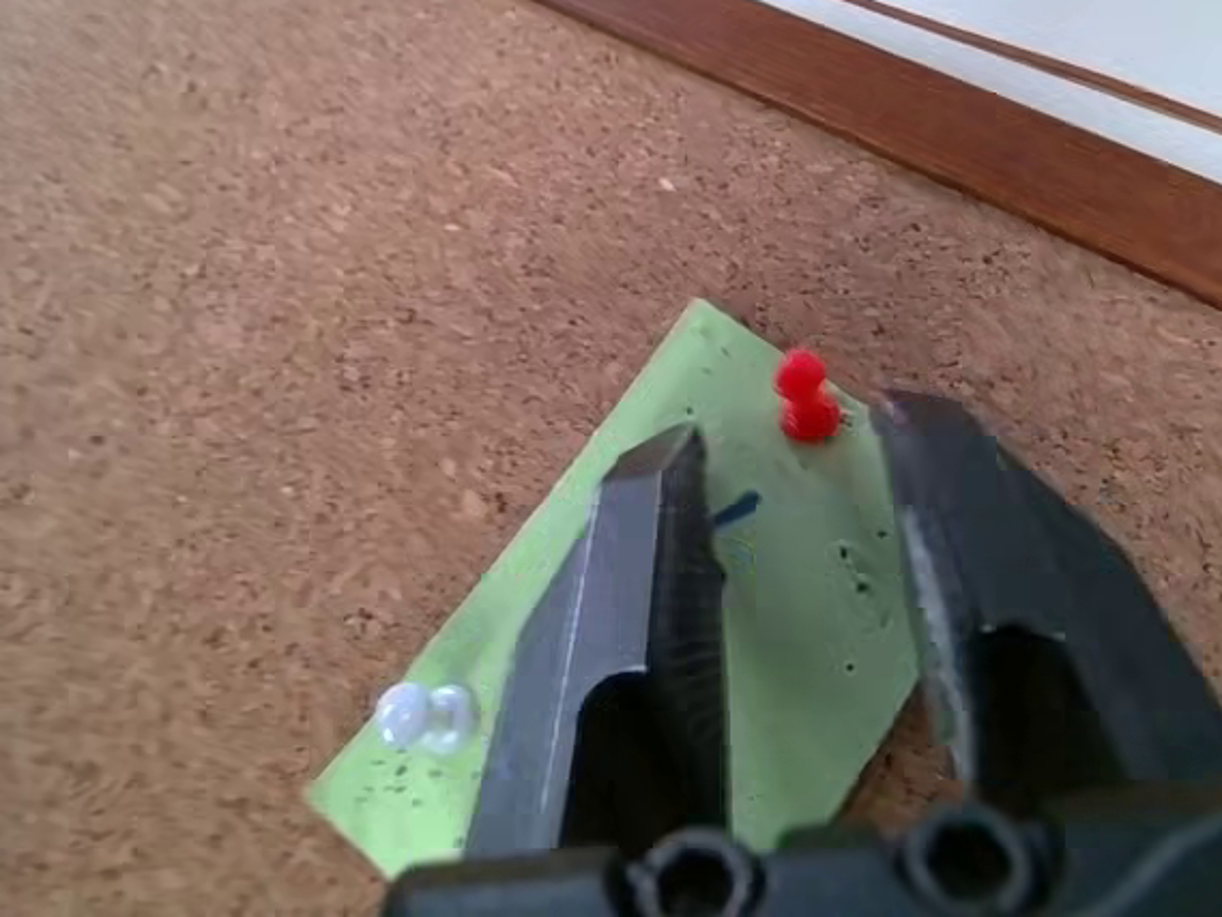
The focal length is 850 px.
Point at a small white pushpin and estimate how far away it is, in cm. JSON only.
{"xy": [413, 714], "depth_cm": 10.7}
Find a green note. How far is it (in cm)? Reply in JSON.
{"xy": [819, 636], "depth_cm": 10.8}
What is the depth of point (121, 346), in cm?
13.8
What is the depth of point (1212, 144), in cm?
14.5
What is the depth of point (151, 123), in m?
0.160
